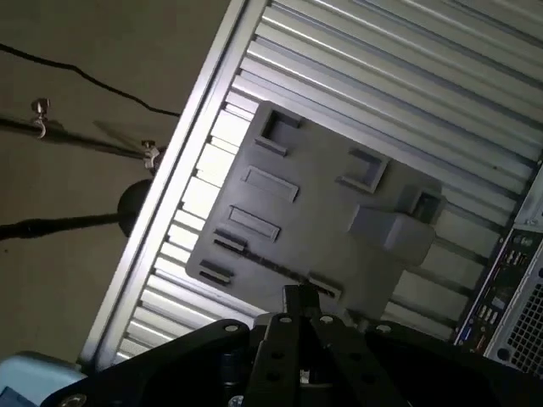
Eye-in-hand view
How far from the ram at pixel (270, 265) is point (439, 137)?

229 millimeters

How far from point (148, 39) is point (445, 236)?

1154 millimeters

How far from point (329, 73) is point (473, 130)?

168 millimeters

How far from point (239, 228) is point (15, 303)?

1249 millimeters

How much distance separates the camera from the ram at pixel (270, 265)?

359 millimeters

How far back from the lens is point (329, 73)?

360 millimeters

